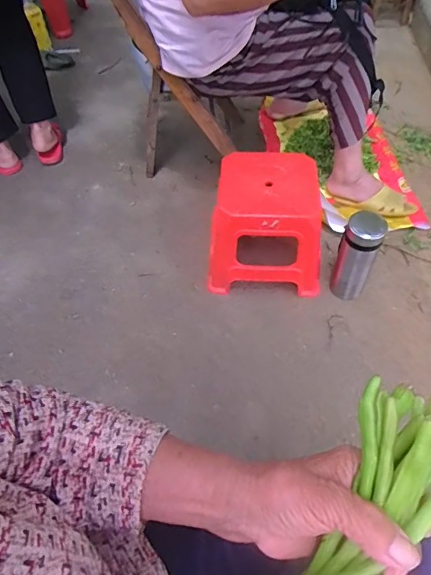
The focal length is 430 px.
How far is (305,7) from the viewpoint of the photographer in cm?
99.5

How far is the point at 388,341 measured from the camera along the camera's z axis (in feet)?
3.293

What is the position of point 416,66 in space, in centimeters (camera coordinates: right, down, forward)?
(76.0, -83.5, 164.2)

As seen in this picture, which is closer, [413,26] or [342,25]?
[342,25]

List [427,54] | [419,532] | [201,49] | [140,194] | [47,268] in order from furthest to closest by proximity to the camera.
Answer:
1. [427,54]
2. [140,194]
3. [47,268]
4. [201,49]
5. [419,532]

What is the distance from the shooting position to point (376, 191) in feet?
4.095

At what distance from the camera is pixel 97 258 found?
1.195m

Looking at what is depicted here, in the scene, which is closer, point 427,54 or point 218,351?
point 218,351

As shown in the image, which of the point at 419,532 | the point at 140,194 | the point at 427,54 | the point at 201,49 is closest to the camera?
the point at 419,532

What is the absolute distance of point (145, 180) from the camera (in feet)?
4.572

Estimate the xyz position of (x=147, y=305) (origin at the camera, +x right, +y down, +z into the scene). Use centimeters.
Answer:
(-16.9, 4.6, 108.8)

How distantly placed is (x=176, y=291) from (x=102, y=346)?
227mm

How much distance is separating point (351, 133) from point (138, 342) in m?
0.787

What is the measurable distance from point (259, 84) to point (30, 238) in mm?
750

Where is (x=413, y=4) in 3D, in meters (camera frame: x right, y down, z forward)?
(0.833, -1.186, 1.825)

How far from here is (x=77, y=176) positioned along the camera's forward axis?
1.414 meters

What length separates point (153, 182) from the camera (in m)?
1.389

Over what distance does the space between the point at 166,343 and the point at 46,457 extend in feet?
2.312

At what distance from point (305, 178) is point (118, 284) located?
54.5 centimetres

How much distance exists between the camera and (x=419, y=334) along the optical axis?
1.027m

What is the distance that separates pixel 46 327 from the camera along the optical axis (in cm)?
107.2

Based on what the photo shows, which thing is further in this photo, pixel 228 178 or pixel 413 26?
pixel 413 26

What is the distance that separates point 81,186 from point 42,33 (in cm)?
101.0
